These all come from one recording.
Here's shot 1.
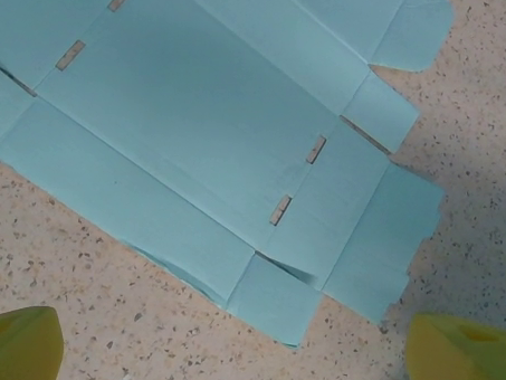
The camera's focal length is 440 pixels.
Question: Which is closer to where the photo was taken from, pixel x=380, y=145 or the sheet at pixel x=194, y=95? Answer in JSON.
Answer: {"estimate": "sheet at pixel x=194, y=95"}

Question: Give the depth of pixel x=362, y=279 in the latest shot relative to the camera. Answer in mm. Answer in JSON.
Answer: {"estimate_mm": 273}

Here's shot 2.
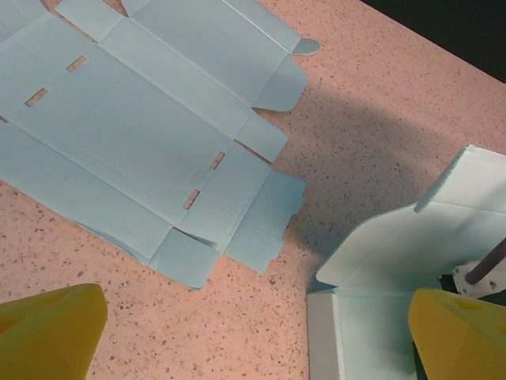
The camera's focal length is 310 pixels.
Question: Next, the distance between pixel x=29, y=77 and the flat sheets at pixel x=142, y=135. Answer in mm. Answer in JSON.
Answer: {"estimate_mm": 96}

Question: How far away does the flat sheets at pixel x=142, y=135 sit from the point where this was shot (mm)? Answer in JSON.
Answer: {"estimate_mm": 264}

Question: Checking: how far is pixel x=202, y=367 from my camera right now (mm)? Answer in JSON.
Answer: {"estimate_mm": 227}

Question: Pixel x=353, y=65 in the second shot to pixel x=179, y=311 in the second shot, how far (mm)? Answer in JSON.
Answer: {"estimate_mm": 357}

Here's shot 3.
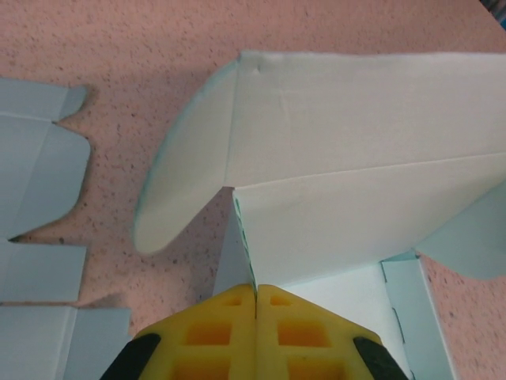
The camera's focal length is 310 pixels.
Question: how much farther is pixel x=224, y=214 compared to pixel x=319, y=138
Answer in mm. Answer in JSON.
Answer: {"estimate_mm": 163}

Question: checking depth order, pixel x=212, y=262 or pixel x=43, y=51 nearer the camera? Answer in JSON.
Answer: {"estimate": "pixel x=212, y=262"}

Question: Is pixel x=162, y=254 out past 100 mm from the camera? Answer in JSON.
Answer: {"estimate": true}

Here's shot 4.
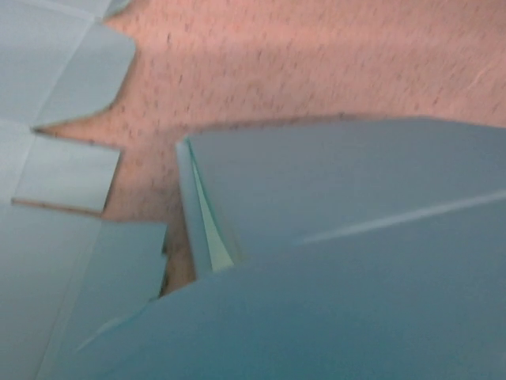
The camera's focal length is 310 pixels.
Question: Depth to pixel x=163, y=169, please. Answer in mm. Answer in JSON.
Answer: {"estimate_mm": 180}

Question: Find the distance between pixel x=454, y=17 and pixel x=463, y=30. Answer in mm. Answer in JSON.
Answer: {"estimate_mm": 19}

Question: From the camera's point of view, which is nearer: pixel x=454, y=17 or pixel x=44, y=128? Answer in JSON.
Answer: {"estimate": "pixel x=44, y=128"}

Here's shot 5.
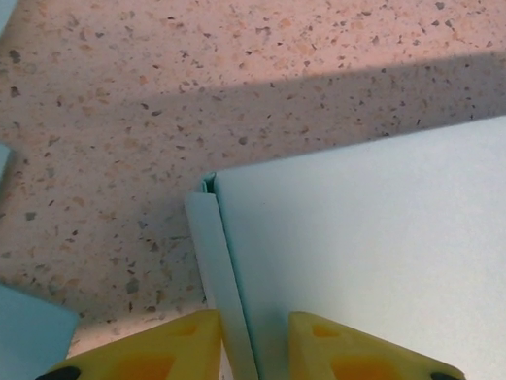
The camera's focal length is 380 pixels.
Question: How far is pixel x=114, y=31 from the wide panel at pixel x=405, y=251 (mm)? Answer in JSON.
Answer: {"estimate_mm": 118}

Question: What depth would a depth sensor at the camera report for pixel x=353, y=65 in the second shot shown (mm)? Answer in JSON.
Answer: {"estimate_mm": 400}

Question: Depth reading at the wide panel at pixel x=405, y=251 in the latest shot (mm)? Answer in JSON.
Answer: {"estimate_mm": 104}

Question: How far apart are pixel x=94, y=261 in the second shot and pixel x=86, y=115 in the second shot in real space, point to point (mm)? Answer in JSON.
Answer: {"estimate_mm": 119}

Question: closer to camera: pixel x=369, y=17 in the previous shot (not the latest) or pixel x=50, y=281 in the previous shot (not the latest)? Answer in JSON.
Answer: {"estimate": "pixel x=50, y=281 in the previous shot (not the latest)"}

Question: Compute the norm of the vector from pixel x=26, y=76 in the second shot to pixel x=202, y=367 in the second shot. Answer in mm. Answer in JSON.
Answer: {"estimate_mm": 265}

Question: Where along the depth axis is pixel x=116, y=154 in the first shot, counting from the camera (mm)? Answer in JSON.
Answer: {"estimate_mm": 228}

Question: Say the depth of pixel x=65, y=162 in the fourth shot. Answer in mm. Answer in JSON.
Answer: {"estimate_mm": 168}

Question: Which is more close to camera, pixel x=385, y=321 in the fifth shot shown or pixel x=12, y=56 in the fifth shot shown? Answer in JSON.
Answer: {"estimate": "pixel x=385, y=321 in the fifth shot shown"}

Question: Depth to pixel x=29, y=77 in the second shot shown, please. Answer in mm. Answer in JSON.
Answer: {"estimate_mm": 244}

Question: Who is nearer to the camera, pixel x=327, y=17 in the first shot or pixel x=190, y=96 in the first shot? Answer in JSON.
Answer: {"estimate": "pixel x=190, y=96 in the first shot"}

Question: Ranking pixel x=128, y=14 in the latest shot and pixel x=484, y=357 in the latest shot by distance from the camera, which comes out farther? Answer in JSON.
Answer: {"estimate": "pixel x=128, y=14 in the latest shot"}

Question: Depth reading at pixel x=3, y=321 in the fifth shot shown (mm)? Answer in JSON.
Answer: {"estimate_mm": 111}

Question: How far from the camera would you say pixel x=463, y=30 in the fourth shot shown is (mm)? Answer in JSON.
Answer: {"estimate_mm": 317}

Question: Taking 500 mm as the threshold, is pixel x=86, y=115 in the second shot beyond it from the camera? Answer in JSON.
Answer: {"estimate": false}

